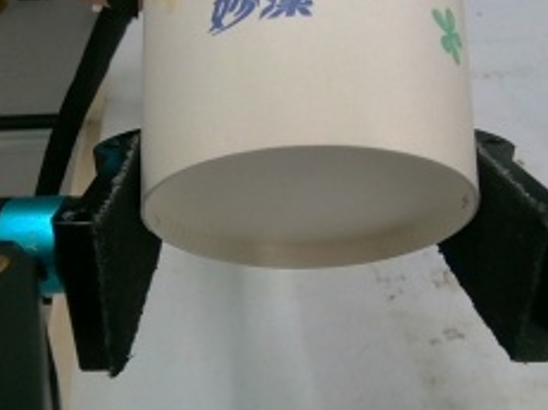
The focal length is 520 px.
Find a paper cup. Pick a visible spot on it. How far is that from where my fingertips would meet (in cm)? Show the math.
Where the fingertips would meet: pixel (297, 225), depth ~ 11.2 cm
Paper cup: pixel (308, 127), depth ~ 6.3 cm
Forward = object depth - fingertip depth = 6.3 - 11.2 = -4.9 cm
Right of the fingertips ~ -0.3 cm
Down from the fingertips ~ -1.5 cm
Straight-line distance = sqrt(forward**2 + right**2 + down**2) = sqrt((-4.9)**2 + (-0.3)**2 + (-1.5)**2) = 5.1 cm
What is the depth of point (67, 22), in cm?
198.2
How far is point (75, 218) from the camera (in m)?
0.073
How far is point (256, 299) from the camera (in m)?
0.241
